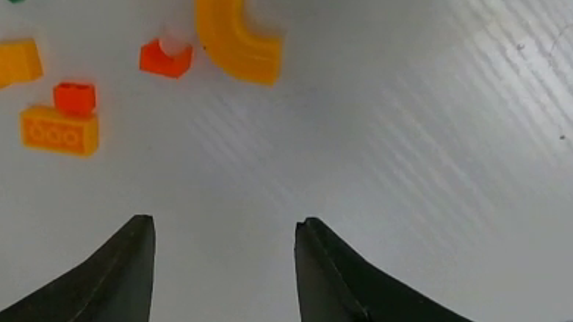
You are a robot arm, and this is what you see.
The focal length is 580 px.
How far forward is the orange curved brick near (238,36), measured from the fingertips along where the gripper points? No need to be exact. Answer in a sentence. To be level with the orange curved brick near (238,36), the gripper must still advance 9 cm.
